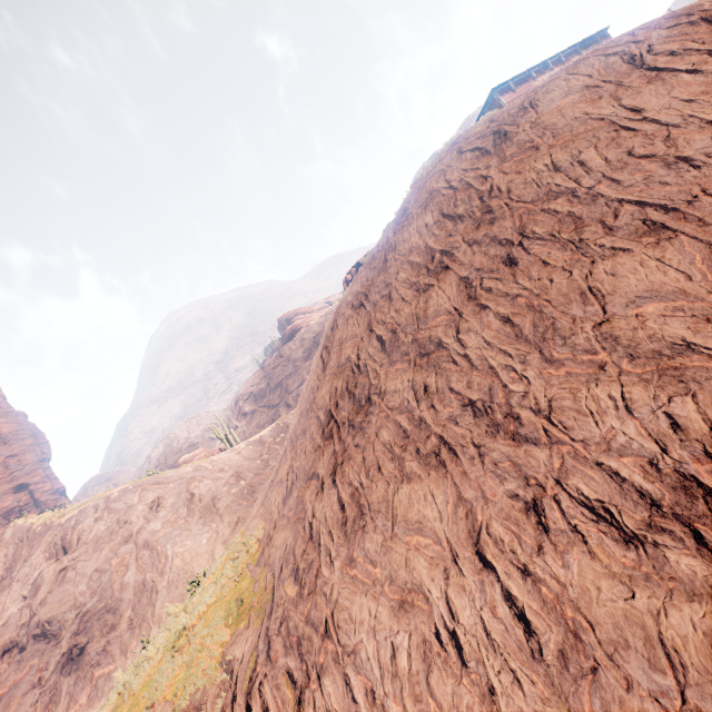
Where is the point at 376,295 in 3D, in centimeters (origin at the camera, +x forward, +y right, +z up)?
(951, 55, 162)

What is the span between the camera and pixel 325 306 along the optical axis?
6341cm

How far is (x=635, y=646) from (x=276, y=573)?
5.85 meters

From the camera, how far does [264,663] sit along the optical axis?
552 cm

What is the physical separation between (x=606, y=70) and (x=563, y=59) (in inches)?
881

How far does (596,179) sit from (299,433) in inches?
356

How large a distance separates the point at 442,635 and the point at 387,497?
1.99 m

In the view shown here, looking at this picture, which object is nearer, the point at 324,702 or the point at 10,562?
the point at 324,702

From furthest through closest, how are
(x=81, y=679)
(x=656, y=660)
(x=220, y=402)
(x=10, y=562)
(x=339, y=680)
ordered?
(x=220, y=402)
(x=10, y=562)
(x=81, y=679)
(x=339, y=680)
(x=656, y=660)

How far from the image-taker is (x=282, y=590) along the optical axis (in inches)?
251

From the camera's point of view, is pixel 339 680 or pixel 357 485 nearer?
pixel 339 680

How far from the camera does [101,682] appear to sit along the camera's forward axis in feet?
50.4

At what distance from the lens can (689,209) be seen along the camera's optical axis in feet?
15.0

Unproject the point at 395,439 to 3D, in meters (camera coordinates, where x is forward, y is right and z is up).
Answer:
(6.45, 0.72, -1.52)

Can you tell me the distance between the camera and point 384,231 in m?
11.8

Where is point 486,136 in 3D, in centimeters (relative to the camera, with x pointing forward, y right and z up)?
(776, 285, 479)

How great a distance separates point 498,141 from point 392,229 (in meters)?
3.28

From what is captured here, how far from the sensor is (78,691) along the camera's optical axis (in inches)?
601

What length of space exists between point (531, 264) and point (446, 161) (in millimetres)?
4640

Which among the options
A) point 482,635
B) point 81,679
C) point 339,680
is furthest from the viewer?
point 81,679

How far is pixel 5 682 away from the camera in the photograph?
16.7 metres

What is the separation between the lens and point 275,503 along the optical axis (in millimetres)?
9570

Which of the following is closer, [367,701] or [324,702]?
[367,701]
